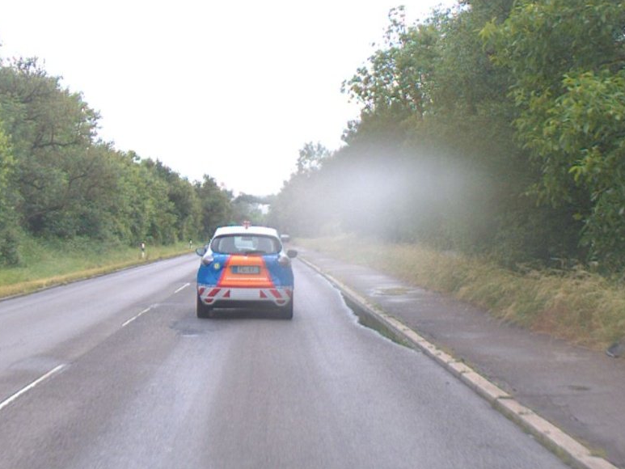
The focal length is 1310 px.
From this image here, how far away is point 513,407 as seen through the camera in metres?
11.1

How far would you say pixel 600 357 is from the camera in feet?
47.5

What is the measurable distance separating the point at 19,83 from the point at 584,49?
41887mm

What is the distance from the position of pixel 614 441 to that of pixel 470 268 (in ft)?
56.3

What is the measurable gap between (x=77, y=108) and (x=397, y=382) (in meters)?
56.1

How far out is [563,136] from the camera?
19.1 meters

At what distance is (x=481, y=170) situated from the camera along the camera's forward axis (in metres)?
28.0

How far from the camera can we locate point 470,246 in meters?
28.3

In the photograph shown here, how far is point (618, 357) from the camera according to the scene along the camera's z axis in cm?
1438

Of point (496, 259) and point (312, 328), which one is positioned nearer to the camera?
point (312, 328)

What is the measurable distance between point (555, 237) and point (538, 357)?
1054 cm

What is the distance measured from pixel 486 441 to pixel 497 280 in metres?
13.8

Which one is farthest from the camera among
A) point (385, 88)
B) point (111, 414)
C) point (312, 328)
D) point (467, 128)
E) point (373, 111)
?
point (373, 111)

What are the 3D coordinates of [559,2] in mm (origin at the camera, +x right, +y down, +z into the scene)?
(3658, -3266, 19344)

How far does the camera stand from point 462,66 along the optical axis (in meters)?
26.5

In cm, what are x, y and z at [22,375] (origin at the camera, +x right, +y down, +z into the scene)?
(-294, 136, 1318)

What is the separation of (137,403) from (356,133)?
69.2 meters

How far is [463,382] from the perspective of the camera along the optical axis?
13.3 meters

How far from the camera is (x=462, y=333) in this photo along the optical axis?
18.7 metres

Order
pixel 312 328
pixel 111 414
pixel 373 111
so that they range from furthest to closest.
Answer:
pixel 373 111 > pixel 312 328 > pixel 111 414

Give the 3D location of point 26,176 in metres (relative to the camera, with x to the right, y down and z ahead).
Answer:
(-13.32, -2.56, 60.57)

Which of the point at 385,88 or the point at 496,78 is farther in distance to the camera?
the point at 385,88

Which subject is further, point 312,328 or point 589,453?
point 312,328
